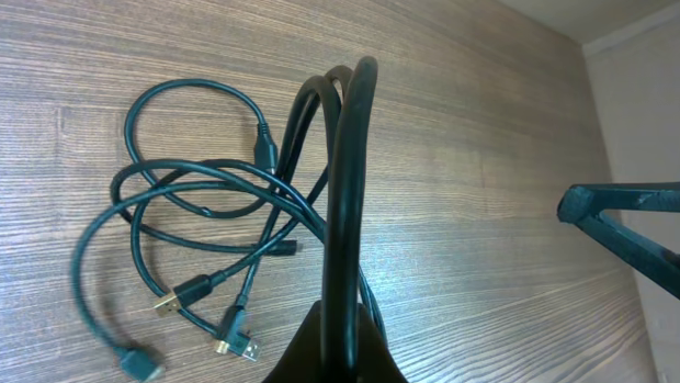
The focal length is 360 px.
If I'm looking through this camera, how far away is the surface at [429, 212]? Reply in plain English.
The surface at [429, 212] sits about 433 millimetres away.

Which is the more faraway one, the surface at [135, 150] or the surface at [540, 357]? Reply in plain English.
I think the surface at [540, 357].

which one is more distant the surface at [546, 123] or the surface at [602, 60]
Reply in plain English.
The surface at [602, 60] is more distant.

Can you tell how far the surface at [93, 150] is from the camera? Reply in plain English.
The surface at [93, 150] sits about 255 millimetres away.

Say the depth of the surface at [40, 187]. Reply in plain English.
That's 234 millimetres.

